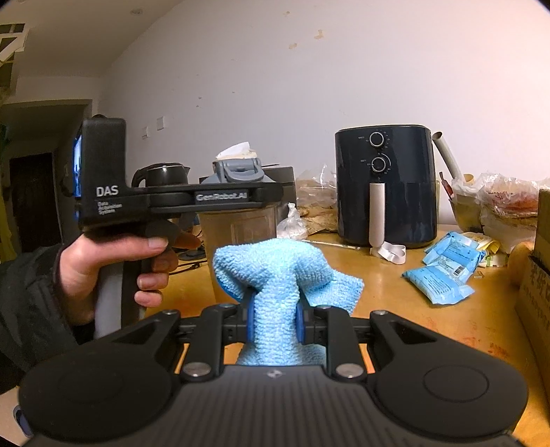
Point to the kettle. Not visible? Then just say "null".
(162, 175)
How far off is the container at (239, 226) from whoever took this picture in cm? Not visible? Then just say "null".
25.5 cm
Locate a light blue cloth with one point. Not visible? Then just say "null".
(275, 275)
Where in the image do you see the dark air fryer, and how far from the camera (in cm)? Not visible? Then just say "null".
(388, 186), 54.0 cm
